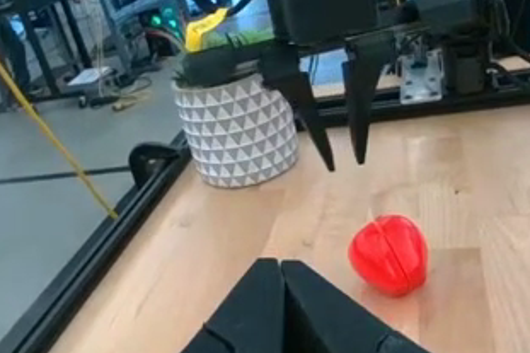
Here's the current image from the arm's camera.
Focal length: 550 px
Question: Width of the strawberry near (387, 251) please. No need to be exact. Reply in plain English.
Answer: Somewhere near 6 cm.

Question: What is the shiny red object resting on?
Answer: The shiny red object is resting on a light wooden tabletop.

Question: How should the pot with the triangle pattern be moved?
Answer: Keep it upright and grip it firmly.

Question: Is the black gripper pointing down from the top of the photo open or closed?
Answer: The gripper at the top is open, with a gap between its two fingers.

